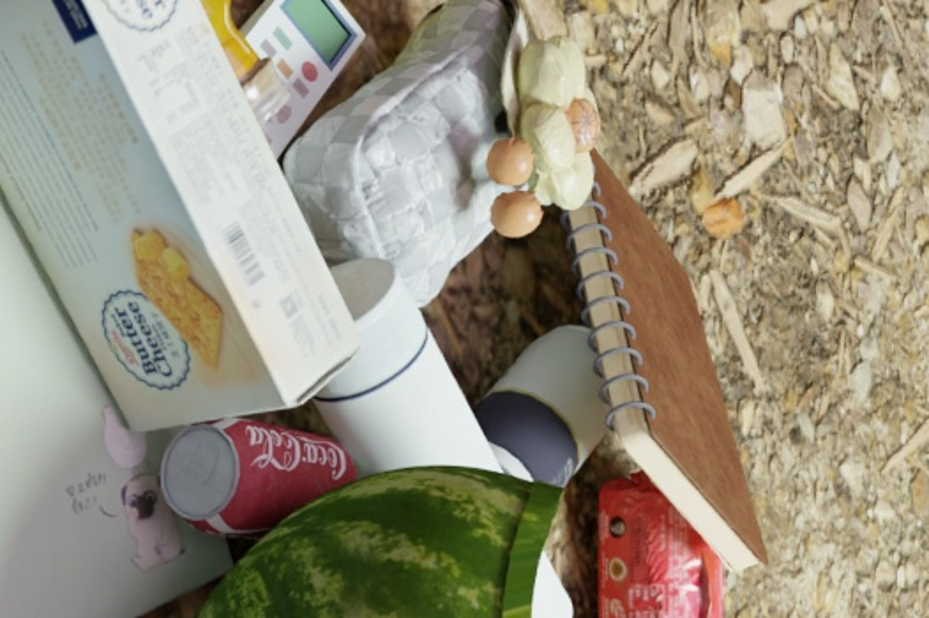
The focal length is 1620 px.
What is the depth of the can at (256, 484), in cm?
74.9
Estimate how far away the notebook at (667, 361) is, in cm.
90.8
